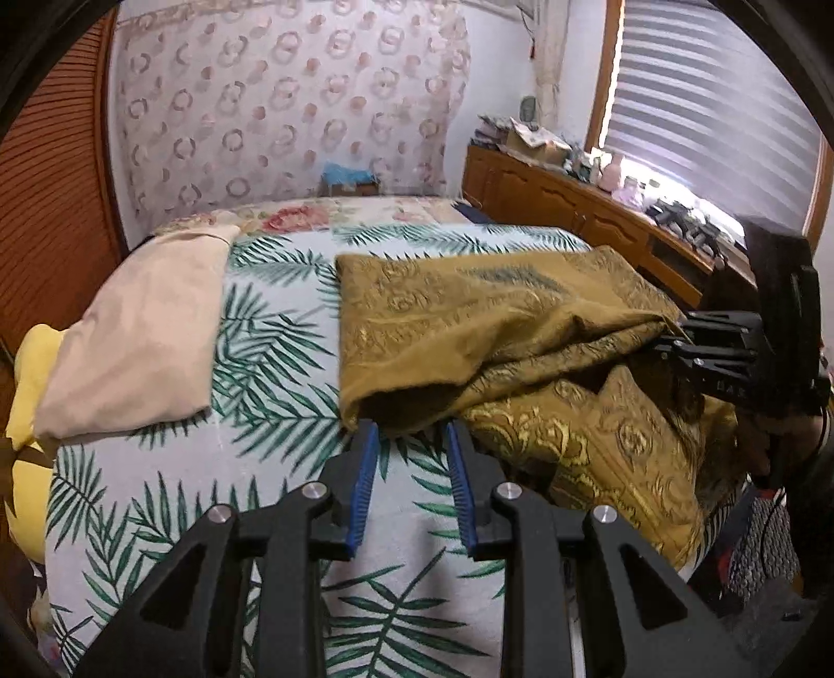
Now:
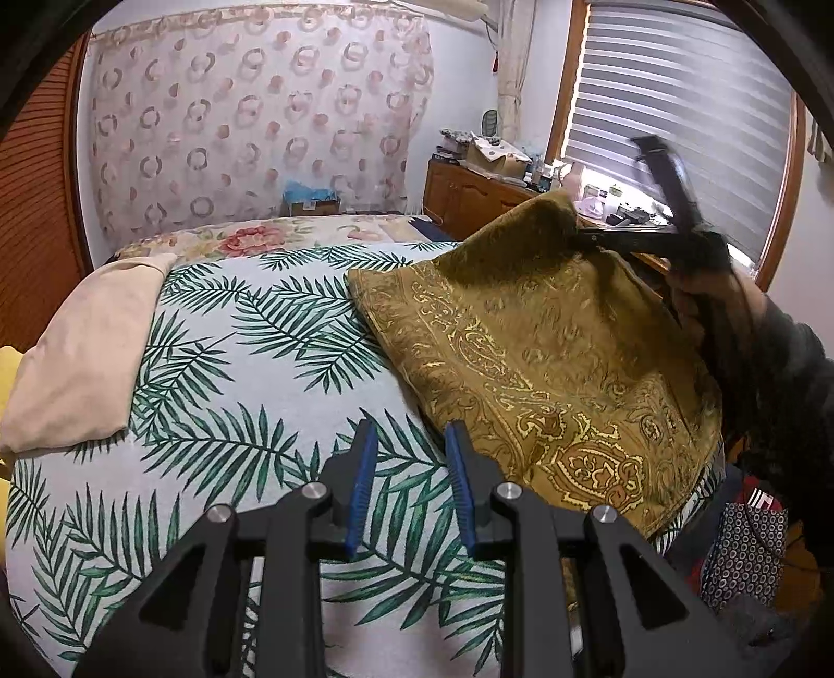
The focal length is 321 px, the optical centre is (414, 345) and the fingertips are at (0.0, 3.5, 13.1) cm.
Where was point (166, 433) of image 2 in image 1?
[260, 412]
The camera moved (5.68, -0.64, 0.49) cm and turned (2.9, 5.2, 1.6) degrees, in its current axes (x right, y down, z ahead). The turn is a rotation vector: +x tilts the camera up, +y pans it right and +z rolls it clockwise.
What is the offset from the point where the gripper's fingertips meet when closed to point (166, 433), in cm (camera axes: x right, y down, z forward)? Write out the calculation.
In image 1: (260, 412)
Lens distortion: too large to triangulate
Depth by eye ≈ 15.6 cm
Right of the camera ≈ -16.1 cm
Down from the camera ≈ 5.7 cm
Offset = (right, down, depth) − fingertips = (-16.1, 5.7, 15.6) − (0.0, 3.5, 13.1) = (-16.1, 2.2, 2.5) cm
Would closing now pinch that exact spot? no
